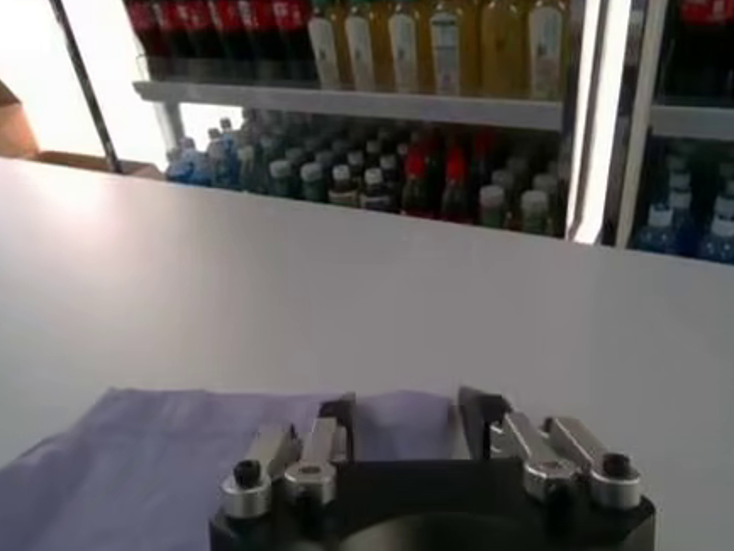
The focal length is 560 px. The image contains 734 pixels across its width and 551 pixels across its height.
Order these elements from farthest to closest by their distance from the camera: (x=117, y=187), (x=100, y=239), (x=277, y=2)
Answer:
(x=277, y=2) → (x=117, y=187) → (x=100, y=239)

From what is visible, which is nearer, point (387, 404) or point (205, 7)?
point (387, 404)

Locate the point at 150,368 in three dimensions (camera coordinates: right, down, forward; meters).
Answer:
(-0.102, 0.044, 0.270)

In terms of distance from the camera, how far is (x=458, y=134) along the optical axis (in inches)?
40.22

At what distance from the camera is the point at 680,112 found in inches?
26.85

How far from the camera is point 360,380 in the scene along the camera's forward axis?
24.5 cm

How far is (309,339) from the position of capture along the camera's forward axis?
10.76 inches

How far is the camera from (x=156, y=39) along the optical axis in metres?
1.121

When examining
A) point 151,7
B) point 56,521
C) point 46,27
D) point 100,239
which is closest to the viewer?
point 56,521

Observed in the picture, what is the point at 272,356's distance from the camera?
0.267m

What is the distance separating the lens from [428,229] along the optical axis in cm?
35.1

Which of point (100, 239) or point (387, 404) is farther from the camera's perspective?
point (100, 239)

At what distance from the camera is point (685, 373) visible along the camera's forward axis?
0.222m

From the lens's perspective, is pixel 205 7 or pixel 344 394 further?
pixel 205 7

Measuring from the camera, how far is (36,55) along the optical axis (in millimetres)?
2391

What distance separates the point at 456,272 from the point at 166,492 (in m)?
0.178

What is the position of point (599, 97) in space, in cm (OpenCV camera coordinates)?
(27.0, -20.6, 64.1)

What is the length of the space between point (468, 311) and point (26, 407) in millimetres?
208

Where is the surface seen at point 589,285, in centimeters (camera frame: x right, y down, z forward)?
(11.4, 0.5, 28.1)

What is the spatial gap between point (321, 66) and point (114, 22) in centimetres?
150.2

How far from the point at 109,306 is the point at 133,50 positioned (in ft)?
6.810

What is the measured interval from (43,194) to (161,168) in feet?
6.391

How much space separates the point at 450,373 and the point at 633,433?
0.076m
